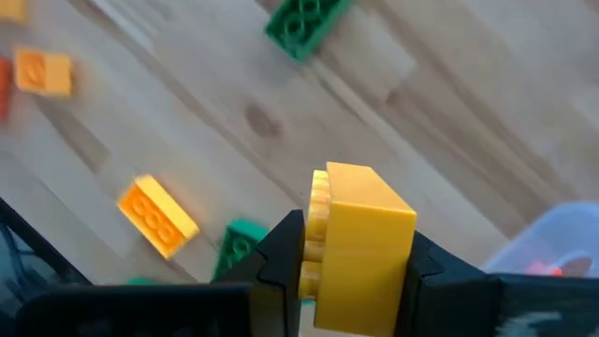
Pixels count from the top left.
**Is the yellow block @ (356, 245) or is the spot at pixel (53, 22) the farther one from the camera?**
spot at pixel (53, 22)

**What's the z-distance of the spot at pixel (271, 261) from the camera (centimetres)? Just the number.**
7

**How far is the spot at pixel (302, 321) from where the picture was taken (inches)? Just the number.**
10

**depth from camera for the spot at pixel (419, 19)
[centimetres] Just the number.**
20

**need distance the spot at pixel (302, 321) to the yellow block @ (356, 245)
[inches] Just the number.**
9

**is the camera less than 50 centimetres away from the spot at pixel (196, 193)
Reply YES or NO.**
YES

